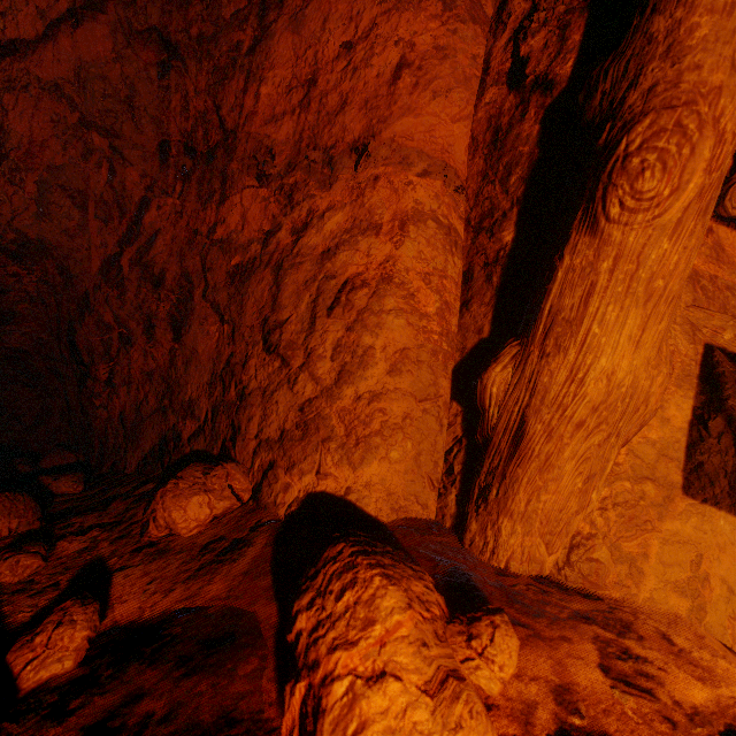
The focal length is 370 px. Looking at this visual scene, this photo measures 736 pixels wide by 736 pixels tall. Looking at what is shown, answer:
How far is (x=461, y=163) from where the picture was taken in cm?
144

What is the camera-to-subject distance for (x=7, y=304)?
2473 millimetres

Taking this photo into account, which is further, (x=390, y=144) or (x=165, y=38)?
(x=165, y=38)

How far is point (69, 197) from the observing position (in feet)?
7.24

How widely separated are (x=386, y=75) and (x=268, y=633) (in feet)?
6.10

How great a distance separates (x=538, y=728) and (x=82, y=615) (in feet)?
3.38

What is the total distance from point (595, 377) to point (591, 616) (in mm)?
528

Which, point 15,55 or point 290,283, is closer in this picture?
point 290,283

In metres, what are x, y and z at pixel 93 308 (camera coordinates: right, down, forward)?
(-1.63, -0.35, 2.19)

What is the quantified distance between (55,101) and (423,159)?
2231 mm

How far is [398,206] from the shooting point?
138cm

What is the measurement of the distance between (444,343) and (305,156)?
3.41ft

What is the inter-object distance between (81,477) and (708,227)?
2.85 m

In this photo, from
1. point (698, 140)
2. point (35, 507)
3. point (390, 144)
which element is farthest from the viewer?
point (35, 507)

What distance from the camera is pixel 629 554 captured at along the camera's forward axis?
924mm

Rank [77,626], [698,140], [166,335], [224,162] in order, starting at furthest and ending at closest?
[166,335] → [224,162] → [77,626] → [698,140]

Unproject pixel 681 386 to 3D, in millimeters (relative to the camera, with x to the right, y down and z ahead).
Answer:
(886, 54, 1040)

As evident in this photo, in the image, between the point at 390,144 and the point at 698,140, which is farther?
the point at 390,144

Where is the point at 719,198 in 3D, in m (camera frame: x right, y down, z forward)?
(1.06, -0.51, 1.11)

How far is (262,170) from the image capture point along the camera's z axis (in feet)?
5.55

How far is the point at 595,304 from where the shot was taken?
85 centimetres

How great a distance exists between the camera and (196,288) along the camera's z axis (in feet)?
6.14

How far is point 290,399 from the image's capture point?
1321mm
